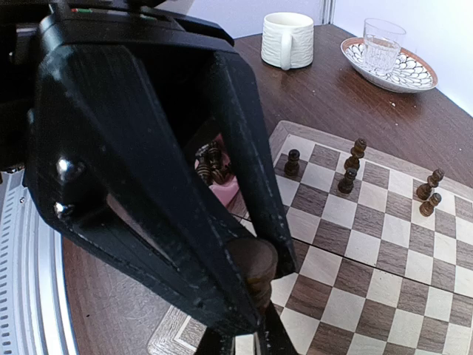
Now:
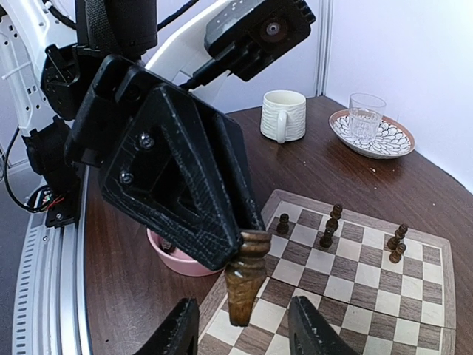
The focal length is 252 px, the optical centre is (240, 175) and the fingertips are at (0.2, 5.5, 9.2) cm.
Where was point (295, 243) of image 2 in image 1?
[307, 187]
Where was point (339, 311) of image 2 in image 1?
[363, 277]
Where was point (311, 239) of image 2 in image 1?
[327, 183]
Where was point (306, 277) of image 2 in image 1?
[322, 232]
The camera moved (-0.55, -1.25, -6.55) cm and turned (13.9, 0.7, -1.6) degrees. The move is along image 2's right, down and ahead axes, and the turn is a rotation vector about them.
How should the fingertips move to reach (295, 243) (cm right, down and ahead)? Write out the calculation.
In image 1: (307, 187)
Lens distortion: small
Without the rotation = (307, 187) rotated by (-13.9, -0.7, 1.6) degrees = (305, 252)
Parallax in x = 305 - 295 = 10 px
Pixels from centre = 305 - 240 = 65 px
Depth = (focal length * move right - pixels from centre * move ahead) / parallax = (252 * (-0.55) - 65 * (-6.55)) / 10 = (-138.6 - (-425.75)) / 10 = 287.15 / 10 = 28.7 cm
Right of the camera: about 6.6 cm
Down from the camera: about 8.1 cm
Offset = (right, down, depth) - fingertips = (6.6, 8.1, 28.7) - (0.2, 5.5, 9.2) = (6.4, 2.6, 19.5) cm
Between the fingers? no
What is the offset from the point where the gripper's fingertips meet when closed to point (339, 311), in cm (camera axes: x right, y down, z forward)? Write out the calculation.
In image 1: (363, 277)
Lens distortion: too large to triangulate
Depth by eye: about 22.1 cm
Right of the camera: about 10.4 cm
Down from the camera: about 14.2 cm
Offset = (right, down, depth) - fingertips = (10.4, 14.2, 22.1) - (0.2, 5.5, 9.2) = (10.2, 8.7, 12.9) cm
Between the fingers? no
